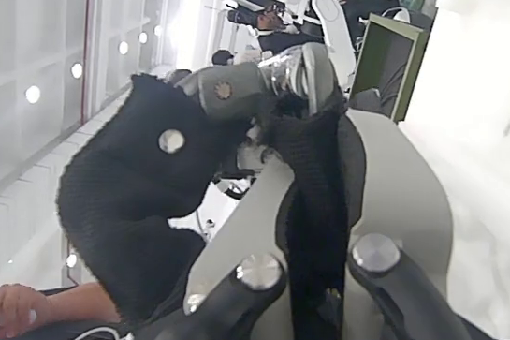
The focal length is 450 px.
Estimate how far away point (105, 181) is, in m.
0.108
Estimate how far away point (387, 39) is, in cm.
87.1
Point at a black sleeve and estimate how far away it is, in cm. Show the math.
Pixel: (121, 193)
Edges: (99, 279), (189, 98)
Size in pixels = √((189 − 99)² + (279 − 98)²) = 202 px
True size ≈ 5.0 cm
Distance from the camera = focal length × true size / size in pixels = 450 × 5.0 / 202 = 11.1 cm
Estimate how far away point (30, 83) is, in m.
5.192
